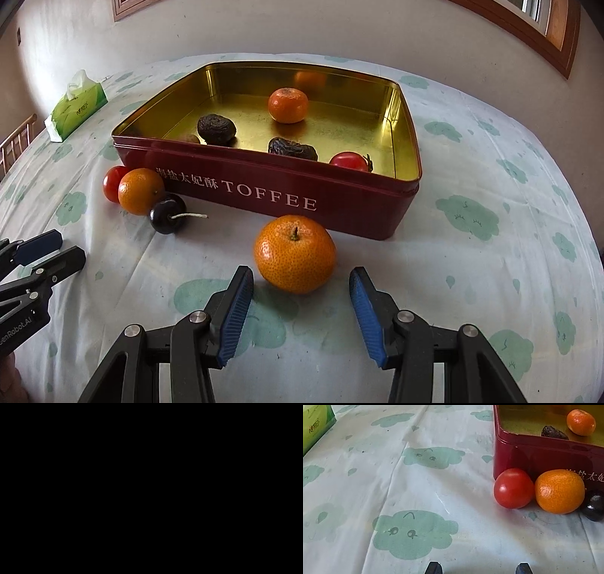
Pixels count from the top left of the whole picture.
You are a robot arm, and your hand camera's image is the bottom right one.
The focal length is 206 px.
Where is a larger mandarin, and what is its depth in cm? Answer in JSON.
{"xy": [559, 490], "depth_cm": 14.1}
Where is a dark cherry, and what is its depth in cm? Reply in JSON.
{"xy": [595, 506], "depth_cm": 14.3}
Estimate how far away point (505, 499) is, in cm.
15.1
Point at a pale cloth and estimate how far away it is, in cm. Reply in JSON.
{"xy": [343, 521], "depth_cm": 15.0}
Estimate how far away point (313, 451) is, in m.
0.230
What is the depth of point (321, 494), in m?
0.171
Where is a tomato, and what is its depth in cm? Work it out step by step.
Position in the image: (513, 487)
Edge pixels: (504, 470), (522, 507)
Size in the image = √((522 − 504)² + (507 − 470)²) = 41 px
True size ≈ 3.1 cm
Distance from the camera = focal length × true size / size in the image = 206 × 3.1 / 41 = 15.6 cm
